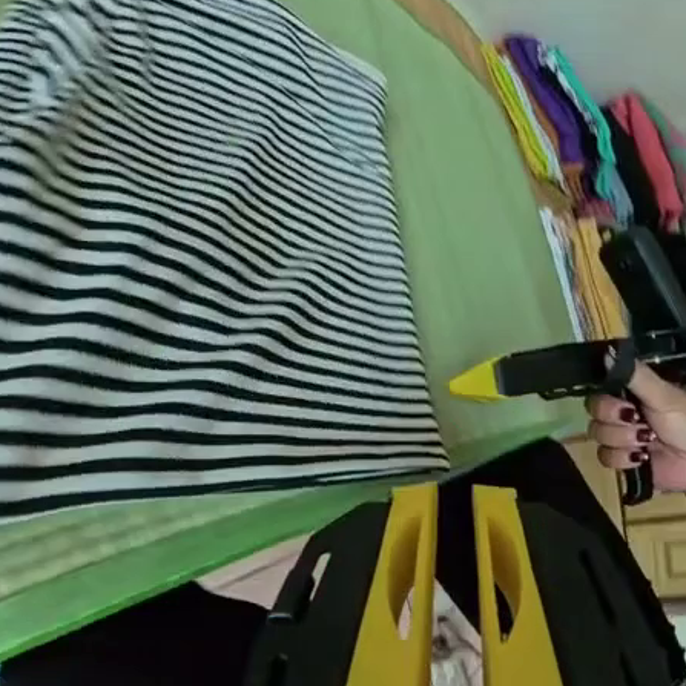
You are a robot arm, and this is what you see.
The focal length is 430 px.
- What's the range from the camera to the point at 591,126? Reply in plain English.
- The distance from the camera to the point at 591,126 is 78.8 cm.
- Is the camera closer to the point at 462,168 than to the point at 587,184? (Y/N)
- Y
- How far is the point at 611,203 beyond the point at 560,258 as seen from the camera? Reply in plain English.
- The point at 611,203 sits deeper in the scene than the point at 560,258, by 27.0 cm.
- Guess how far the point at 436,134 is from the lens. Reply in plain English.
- The distance from the camera to the point at 436,134 comes out to 45.5 cm.
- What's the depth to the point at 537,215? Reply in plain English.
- The range from the camera to the point at 537,215 is 74.0 cm.
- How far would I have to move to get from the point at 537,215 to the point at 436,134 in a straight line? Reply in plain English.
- Straight-line distance, the point at 537,215 to the point at 436,134: 37.4 cm.
